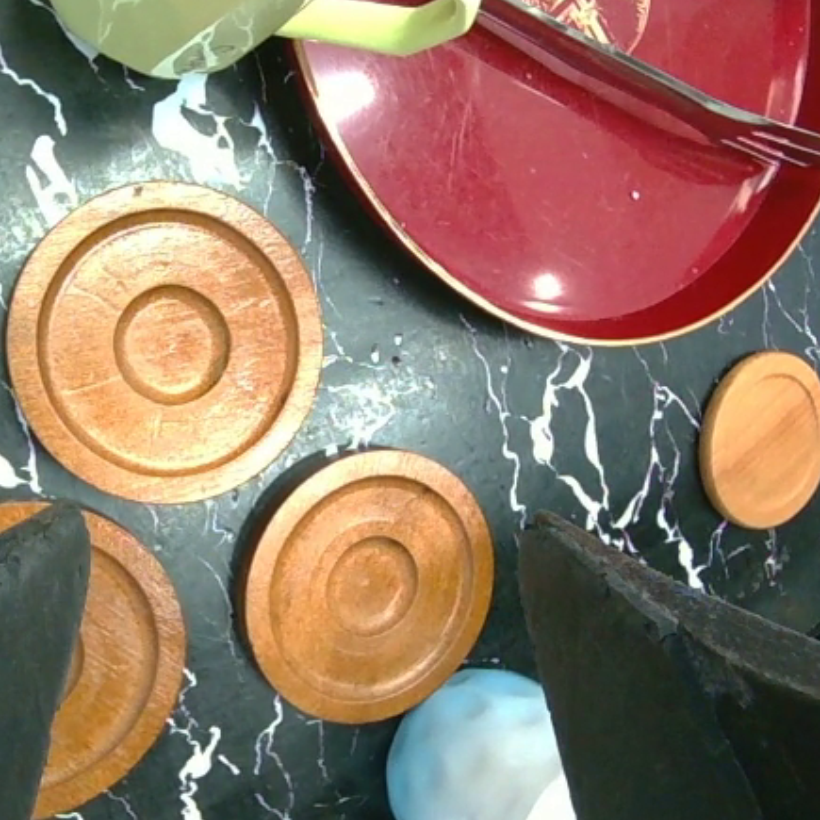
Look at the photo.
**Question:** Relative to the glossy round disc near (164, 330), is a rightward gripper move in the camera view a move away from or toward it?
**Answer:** away from

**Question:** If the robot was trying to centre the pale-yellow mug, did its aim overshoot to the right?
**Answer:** yes

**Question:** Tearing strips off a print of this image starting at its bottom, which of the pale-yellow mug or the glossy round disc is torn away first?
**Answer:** the glossy round disc

